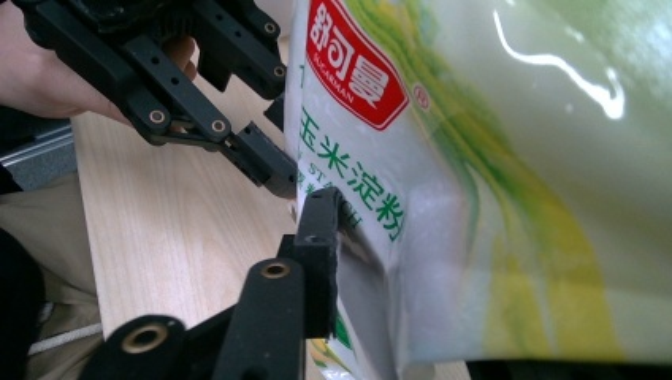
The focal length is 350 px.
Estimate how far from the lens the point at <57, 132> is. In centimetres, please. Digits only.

114.2

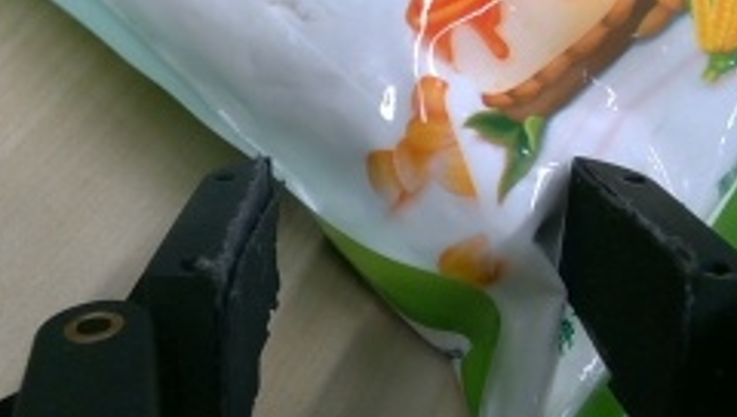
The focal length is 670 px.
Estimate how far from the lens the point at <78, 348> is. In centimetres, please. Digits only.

6.1

